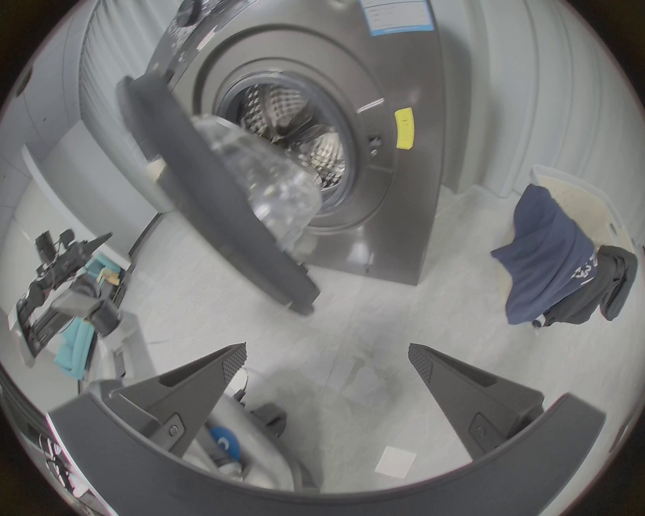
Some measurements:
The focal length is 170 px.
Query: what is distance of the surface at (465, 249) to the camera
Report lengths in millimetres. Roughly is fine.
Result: 538 millimeters, roughly.
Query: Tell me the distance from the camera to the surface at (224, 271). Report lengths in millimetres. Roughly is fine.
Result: It's roughly 918 millimeters from the lens.
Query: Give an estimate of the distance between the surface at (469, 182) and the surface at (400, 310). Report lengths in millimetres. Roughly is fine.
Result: 676 millimeters or so.
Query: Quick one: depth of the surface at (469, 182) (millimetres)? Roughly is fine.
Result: I'd estimate 624 millimeters.
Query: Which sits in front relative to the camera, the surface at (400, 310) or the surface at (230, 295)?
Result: The surface at (400, 310) is closer.
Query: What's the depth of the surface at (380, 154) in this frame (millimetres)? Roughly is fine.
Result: I'd say 237 millimeters.
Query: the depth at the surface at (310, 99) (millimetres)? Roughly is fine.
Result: I'd say 198 millimeters.
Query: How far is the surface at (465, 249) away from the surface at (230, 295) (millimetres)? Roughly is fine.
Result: About 1040 millimeters apart.
